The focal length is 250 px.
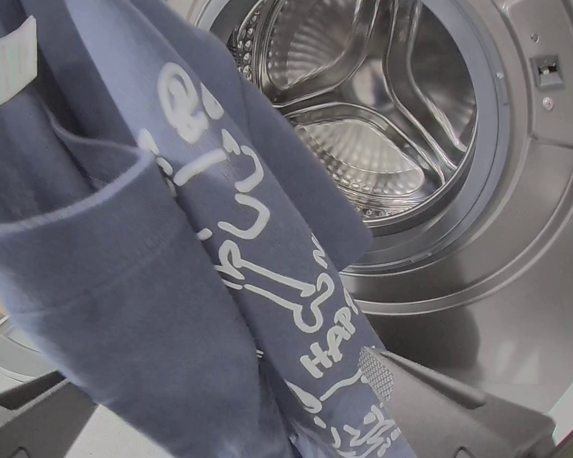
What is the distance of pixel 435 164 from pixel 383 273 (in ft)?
0.95

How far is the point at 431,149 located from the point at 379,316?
0.31 meters

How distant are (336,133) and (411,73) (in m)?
0.19

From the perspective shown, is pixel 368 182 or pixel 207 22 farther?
pixel 368 182

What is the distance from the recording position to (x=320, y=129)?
1.727 feet

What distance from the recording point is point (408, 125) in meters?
0.42

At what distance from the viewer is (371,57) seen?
0.38 m

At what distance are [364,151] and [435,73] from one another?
0.646 ft

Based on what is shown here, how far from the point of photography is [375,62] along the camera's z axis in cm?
37.9

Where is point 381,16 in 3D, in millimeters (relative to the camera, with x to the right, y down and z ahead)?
(172, -340, 330)

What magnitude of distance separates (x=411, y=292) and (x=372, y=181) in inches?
12.23

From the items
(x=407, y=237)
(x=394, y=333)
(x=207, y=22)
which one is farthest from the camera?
(x=394, y=333)

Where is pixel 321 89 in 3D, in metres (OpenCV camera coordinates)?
(0.076, -0.272, 0.463)

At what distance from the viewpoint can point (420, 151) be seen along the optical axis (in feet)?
1.43

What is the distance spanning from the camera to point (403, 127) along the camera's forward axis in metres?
0.43

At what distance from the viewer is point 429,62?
0.35m

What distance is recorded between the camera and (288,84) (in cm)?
49.8

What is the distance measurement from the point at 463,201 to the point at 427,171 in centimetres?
30.4

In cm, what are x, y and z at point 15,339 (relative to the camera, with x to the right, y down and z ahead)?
(-37.1, 16.4, 20.9)

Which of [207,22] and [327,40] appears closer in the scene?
[207,22]

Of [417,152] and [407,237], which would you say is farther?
[417,152]

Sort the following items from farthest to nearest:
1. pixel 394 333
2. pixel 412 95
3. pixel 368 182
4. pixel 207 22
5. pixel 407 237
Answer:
1. pixel 368 182
2. pixel 412 95
3. pixel 394 333
4. pixel 407 237
5. pixel 207 22

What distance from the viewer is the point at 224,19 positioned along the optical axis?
19.6 centimetres
